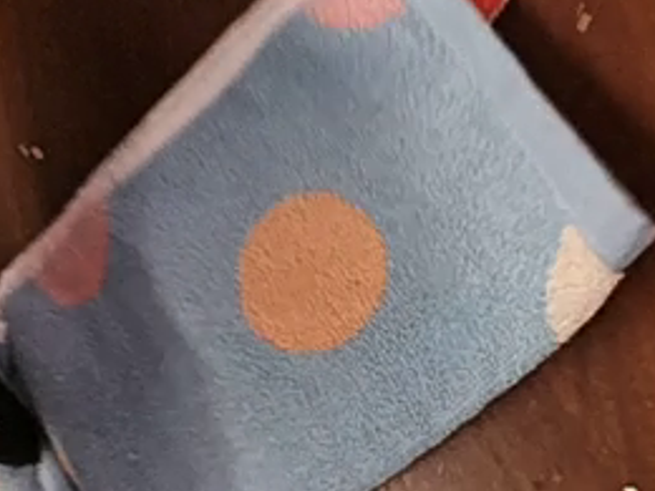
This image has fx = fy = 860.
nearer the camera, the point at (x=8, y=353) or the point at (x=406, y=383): point at (x=406, y=383)
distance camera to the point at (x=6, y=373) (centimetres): 29.1
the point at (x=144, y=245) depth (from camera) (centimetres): 27.1
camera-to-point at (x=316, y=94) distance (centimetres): 24.8
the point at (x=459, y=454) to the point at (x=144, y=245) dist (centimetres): 11.7
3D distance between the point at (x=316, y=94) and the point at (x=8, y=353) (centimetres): 14.5
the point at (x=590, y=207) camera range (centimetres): 21.4
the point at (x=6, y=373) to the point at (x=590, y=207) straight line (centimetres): 20.7
